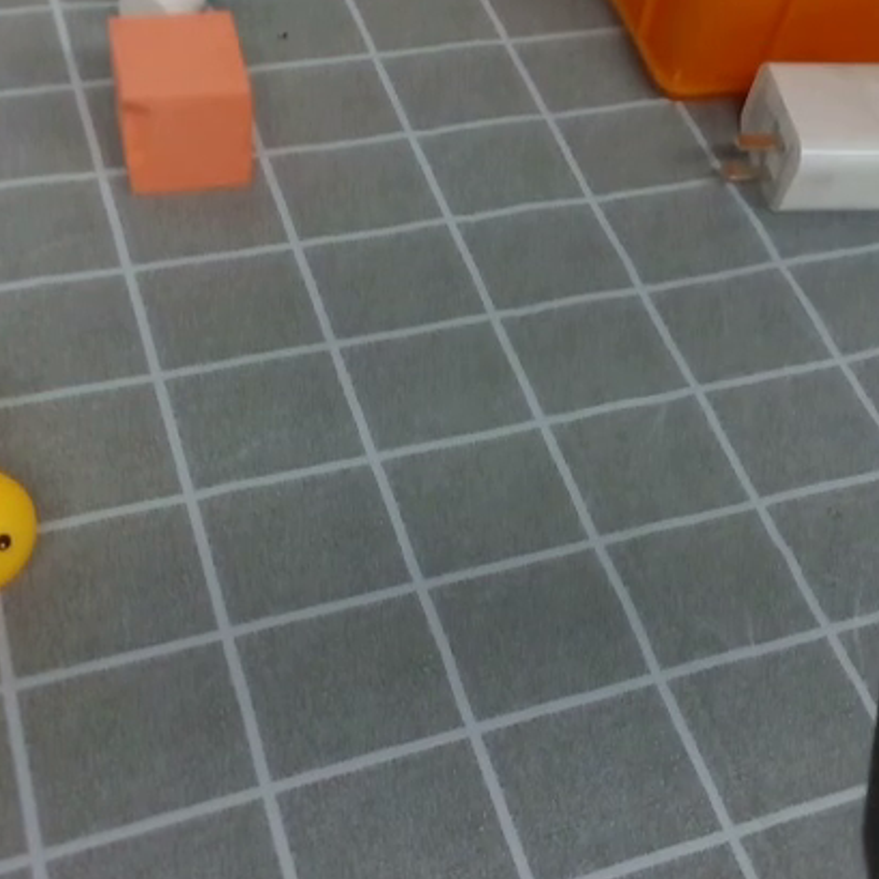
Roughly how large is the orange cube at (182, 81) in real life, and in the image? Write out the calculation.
Actual size ≈ 5.0 cm
Endpoints: (175, 15), (194, 190)
Size in the image = √((194 - 175)² + (190 - 15)²) = 176 px
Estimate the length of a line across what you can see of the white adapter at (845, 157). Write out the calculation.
Actual size ≈ 4.9 cm
Endpoints: (845, 65), (845, 207)
Size in the image = 207 - 65 = 142 px
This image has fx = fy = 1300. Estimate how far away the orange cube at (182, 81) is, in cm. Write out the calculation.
Depth = focal length × actual size / size in the image = 1300 × 5.0 / 176 = 36.9 cm
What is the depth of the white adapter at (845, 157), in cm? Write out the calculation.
Depth = focal length × actual size / size in the image = 1300 × 4.9 / 142 = 44.9 cm
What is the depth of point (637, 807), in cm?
30.1
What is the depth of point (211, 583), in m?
0.318
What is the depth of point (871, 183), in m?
0.423
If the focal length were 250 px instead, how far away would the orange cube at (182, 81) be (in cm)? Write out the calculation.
Depth = focal length × actual size / size in the image = 250 × 5.0 / 176 = 7.1 cm
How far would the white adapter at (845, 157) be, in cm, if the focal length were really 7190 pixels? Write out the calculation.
Depth = focal length × actual size / size in the image = 7190 × 4.9 / 142 = 248.1 cm
